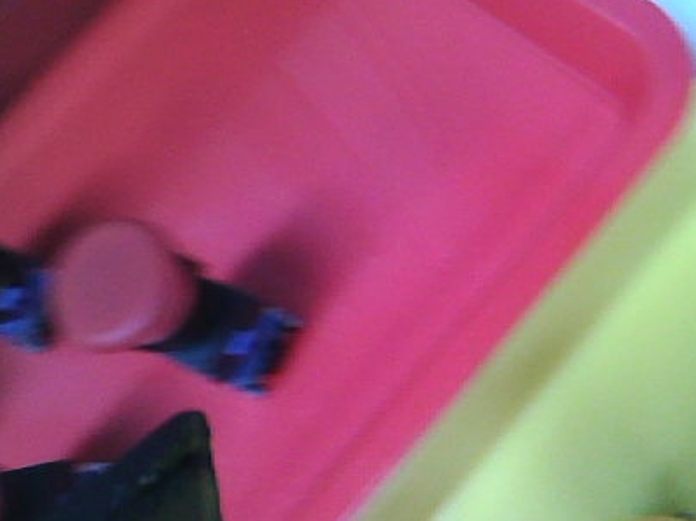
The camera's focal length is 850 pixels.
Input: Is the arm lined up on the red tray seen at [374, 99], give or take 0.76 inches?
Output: No.
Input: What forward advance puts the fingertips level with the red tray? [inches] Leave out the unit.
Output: 8.7
